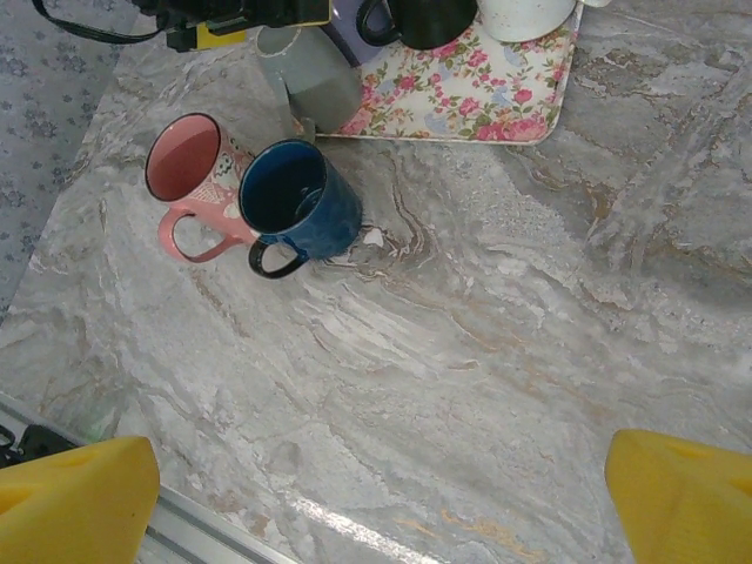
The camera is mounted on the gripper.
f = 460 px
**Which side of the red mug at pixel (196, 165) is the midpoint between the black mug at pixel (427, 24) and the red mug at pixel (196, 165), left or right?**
Right

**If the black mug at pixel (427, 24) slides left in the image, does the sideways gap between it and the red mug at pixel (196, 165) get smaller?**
Yes

